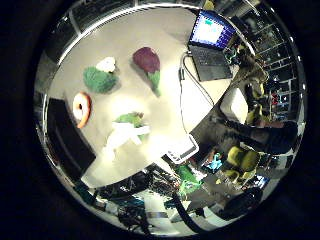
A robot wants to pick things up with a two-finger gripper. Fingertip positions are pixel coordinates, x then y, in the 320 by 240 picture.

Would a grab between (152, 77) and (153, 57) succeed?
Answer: No

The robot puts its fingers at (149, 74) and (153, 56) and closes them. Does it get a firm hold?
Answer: No

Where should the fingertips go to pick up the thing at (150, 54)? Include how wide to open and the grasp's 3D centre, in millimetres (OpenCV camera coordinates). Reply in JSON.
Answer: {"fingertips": [[143, 73], [161, 61]], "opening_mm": 90, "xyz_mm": [-67, -131, 282]}

